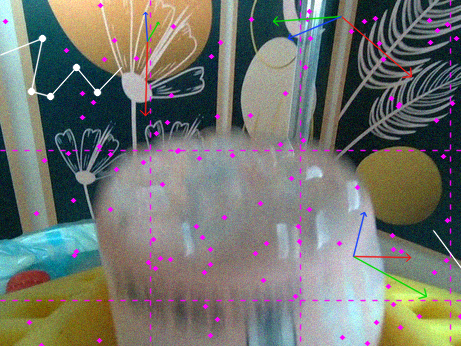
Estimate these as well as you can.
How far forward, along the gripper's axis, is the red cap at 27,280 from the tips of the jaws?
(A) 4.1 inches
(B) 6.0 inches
(A) 4.1 inches
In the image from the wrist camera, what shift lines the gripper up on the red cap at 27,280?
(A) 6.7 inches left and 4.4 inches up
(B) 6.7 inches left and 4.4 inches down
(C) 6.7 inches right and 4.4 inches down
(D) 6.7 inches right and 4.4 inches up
(B) 6.7 inches left and 4.4 inches down
